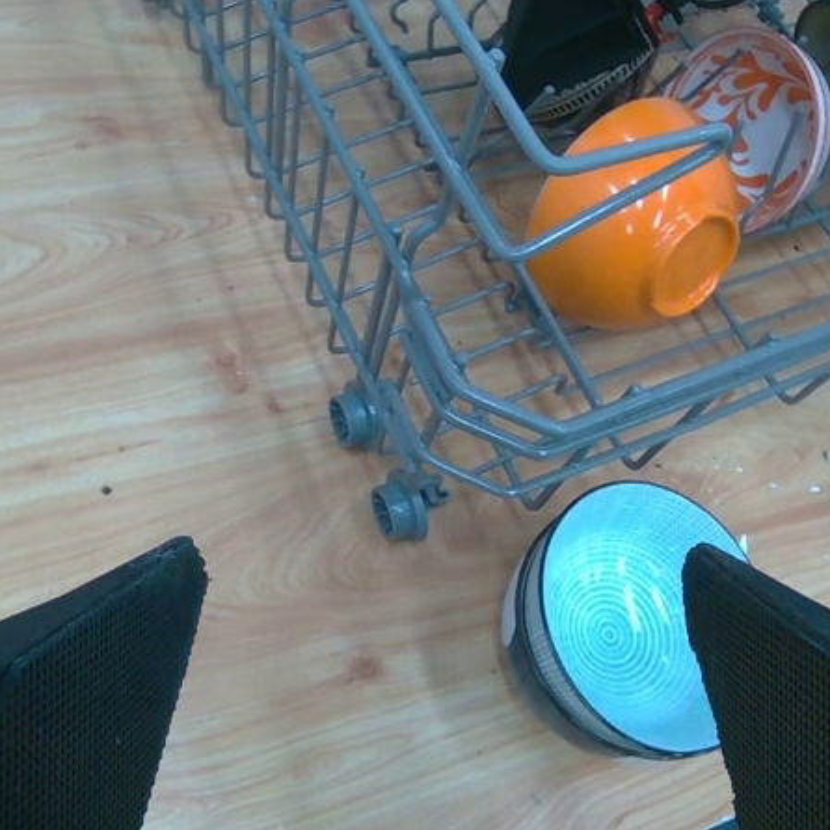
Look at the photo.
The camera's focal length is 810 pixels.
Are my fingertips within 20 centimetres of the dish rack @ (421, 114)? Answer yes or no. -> yes
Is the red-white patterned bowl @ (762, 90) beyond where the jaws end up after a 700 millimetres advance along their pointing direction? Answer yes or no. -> no
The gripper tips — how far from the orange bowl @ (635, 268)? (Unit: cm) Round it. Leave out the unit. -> 26
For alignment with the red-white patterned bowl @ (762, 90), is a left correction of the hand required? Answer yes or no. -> no
